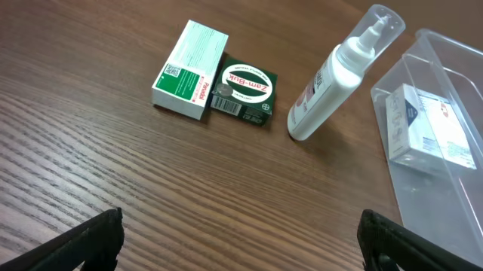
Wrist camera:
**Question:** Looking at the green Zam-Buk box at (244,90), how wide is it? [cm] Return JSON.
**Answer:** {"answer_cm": 6.3}

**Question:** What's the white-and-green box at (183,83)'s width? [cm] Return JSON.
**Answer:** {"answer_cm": 5.0}

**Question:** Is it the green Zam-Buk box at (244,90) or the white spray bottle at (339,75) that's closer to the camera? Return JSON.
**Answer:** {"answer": "white spray bottle"}

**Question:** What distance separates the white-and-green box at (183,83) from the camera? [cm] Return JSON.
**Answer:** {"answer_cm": 23.6}

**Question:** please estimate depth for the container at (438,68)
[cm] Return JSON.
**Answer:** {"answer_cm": 25.6}

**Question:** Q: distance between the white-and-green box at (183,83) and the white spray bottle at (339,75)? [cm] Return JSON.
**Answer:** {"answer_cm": 14.1}

